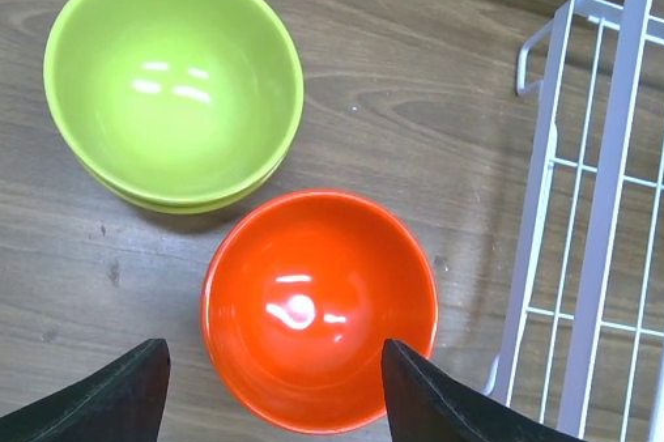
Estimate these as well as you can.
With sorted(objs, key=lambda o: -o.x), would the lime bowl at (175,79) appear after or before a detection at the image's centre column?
after
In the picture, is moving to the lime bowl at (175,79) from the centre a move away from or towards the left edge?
towards
